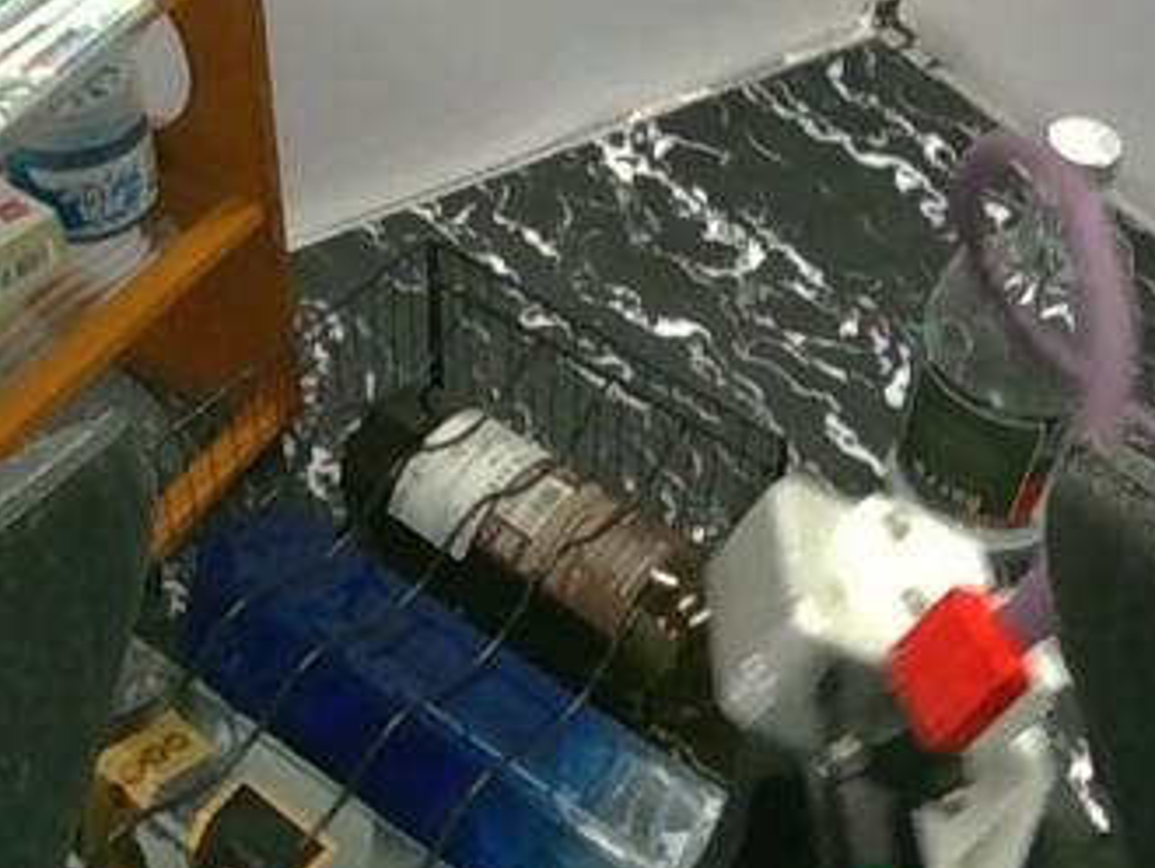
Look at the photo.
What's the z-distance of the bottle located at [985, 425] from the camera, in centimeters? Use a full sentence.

The camera is separated from the bottle located at [985, 425] by 70cm.

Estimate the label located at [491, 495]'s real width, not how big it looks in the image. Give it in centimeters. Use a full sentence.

The span of the label located at [491, 495] from edge to edge is 5cm.

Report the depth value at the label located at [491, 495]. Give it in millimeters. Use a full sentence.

The range from the camera to the label located at [491, 495] is 671mm.

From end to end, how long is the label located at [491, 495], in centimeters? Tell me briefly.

Along its longest axis, the label located at [491, 495] measures 12cm.

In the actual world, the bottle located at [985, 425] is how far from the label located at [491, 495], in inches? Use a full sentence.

In the real scene, the bottle located at [985, 425] and the label located at [491, 495] are separated by 9in, point to point.

